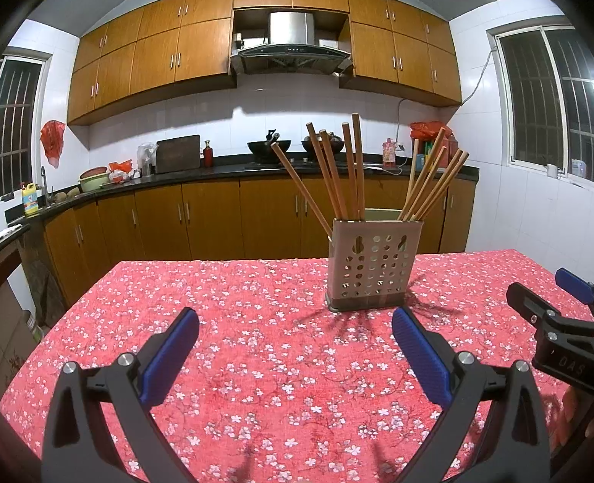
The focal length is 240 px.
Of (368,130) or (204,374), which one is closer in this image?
(204,374)

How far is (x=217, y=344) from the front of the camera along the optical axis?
27.4 cm

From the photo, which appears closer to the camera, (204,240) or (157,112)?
(204,240)

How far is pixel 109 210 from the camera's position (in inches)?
51.21

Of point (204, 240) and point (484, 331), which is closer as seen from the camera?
point (484, 331)

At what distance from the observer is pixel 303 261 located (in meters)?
0.50

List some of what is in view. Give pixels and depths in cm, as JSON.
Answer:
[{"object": "holder", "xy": [374, 263], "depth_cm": 31.9}]

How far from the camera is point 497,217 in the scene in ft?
4.50

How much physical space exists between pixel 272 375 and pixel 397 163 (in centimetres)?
221.2

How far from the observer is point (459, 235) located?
172.6 cm

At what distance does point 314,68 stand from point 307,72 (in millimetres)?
97

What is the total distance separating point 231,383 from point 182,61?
1.92 metres

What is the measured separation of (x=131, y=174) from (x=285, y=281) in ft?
6.59

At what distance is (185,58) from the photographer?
1175mm

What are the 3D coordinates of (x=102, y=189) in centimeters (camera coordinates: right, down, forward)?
(-150.8, -41.3, 133.0)

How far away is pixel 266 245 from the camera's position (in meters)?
1.55

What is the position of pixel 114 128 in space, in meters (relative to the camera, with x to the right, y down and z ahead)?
(-1.768, -1.104, 1.561)

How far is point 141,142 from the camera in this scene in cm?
166.5
